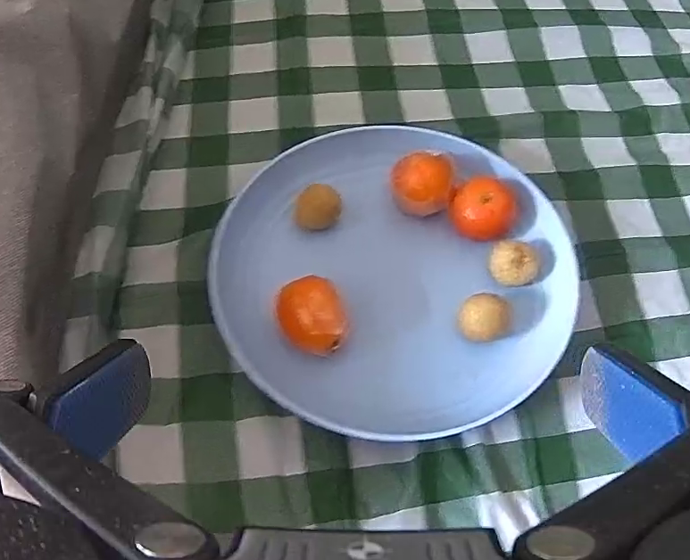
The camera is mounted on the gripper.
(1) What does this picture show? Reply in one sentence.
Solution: A gripper with blue finger pads is positioned over a light blue plate holding orange fruits and smaller tan round fruits, on a green and white checked cloth.
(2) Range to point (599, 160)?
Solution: about 41.4 centimetres
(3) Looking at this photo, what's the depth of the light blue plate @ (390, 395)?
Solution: about 32.7 centimetres
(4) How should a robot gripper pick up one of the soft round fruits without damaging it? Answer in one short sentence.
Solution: Close the fingers gently around its sides and lift with light pressure so it isn't squashed.
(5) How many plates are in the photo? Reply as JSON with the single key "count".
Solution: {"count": 1}
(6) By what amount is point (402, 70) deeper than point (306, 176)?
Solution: about 7.1 centimetres
